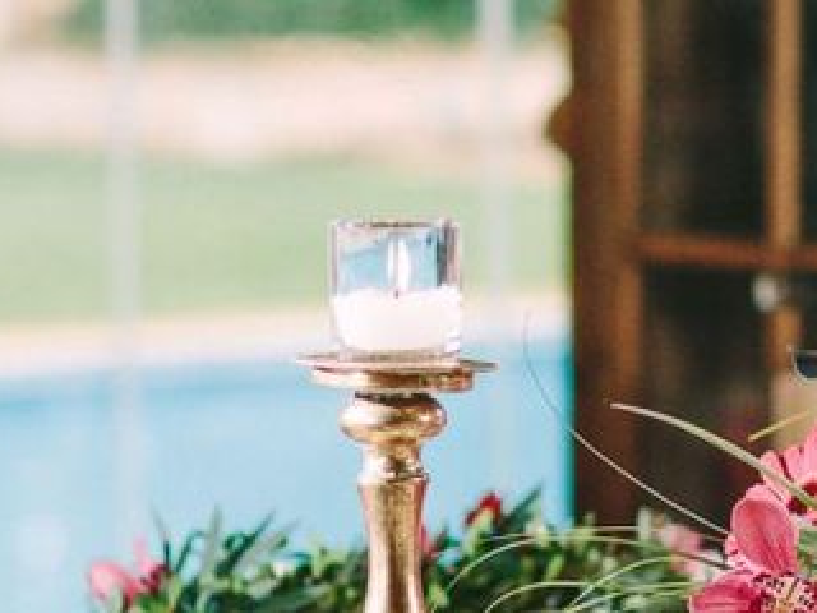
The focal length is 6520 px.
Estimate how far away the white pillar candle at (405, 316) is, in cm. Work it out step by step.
Opposite edges: (332, 322), (462, 321)
True span ≈ 6.9 cm
Span in the image = √((462 − 332)² + (322 − 321)²) = 130 px
Depth = focal length × true span / span in the image = 6520 × 6.9 / 130 = 346.1 cm
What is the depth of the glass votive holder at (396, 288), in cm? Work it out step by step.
Opposite edges: (395, 220), (395, 356)
True span ≈ 7.1 cm
Span in the image = 356 − 220 = 136 px
Depth = focal length × true span / span in the image = 6520 × 7.1 / 136 = 340.4 cm
